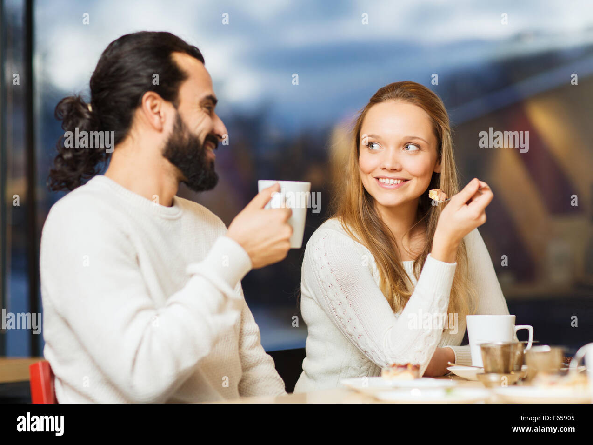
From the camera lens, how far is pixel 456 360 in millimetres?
1602

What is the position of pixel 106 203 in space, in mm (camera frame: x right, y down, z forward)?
(-383, -38, 1220)

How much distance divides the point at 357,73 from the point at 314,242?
10.9ft

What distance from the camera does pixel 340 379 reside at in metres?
1.69

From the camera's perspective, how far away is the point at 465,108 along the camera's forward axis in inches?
199

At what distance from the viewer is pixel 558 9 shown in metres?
4.82

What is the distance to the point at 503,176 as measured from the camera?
16.0 feet

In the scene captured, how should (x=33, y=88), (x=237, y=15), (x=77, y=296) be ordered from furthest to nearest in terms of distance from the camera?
(x=237, y=15), (x=33, y=88), (x=77, y=296)

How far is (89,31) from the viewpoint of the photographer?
4.21m

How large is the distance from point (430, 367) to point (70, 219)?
93cm

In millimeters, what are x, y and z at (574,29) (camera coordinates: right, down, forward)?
(2197, -1523, 4792)

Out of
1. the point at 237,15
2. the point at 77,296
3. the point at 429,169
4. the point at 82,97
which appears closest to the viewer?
the point at 77,296

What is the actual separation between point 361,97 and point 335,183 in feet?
9.55

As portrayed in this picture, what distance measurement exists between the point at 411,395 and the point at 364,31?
4.28 m

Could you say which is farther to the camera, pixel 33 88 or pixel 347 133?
pixel 33 88

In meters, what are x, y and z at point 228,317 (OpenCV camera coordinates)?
(-0.12, 0.17, 1.08)

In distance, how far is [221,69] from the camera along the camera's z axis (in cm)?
469

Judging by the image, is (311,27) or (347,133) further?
(311,27)

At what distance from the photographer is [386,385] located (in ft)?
3.67

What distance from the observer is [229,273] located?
1098 mm

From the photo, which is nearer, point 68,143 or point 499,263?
point 68,143

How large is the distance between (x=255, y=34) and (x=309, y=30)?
0.43 metres

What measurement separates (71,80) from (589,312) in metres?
4.14
